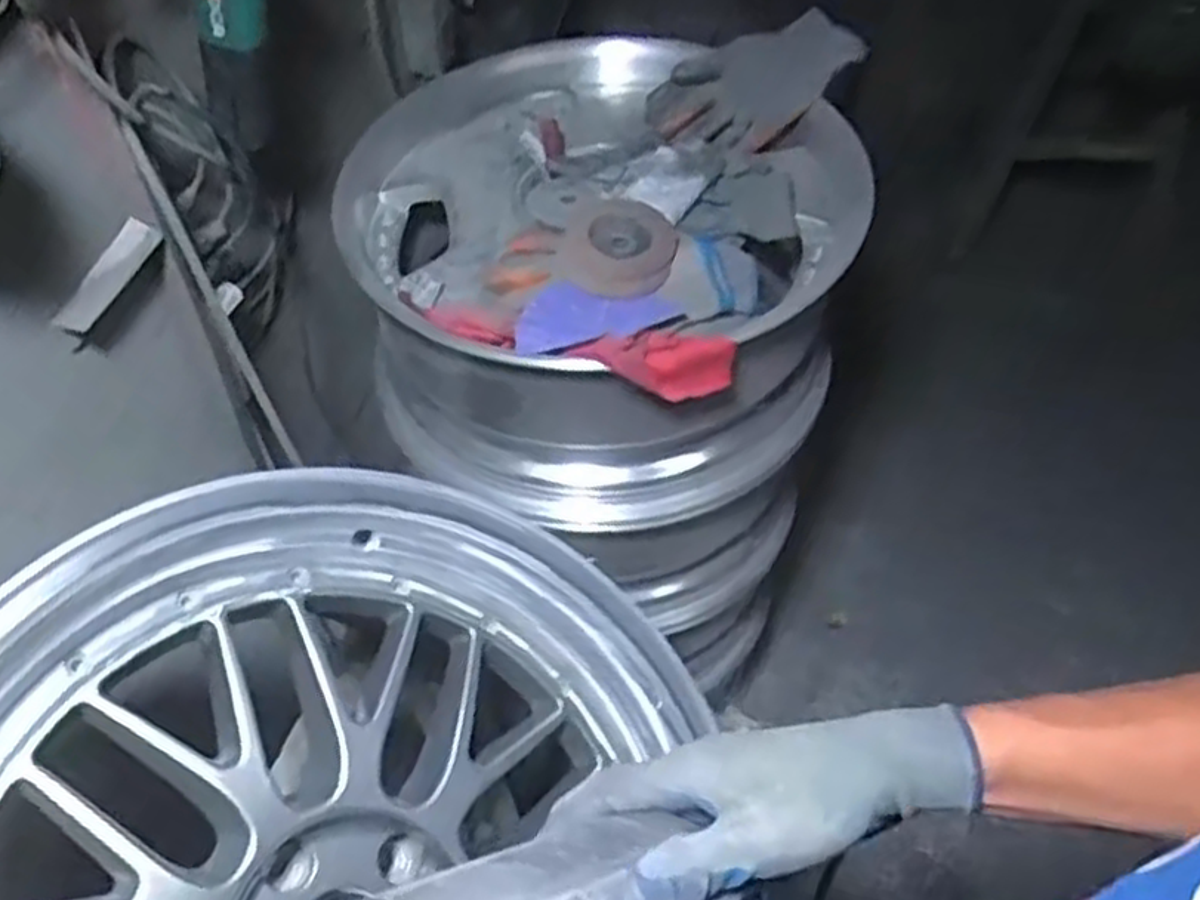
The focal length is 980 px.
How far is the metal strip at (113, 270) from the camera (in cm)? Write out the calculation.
Edges: (151, 223), (67, 335)
Physical span ≈ 11.4 cm
Span in the image = sqrt((151 - 67)^2 + (335 - 223)^2) = 140 px
Distance from the camera = focal length * physical span / span in the image = 980 * 11.4 / 140 = 79.8 cm
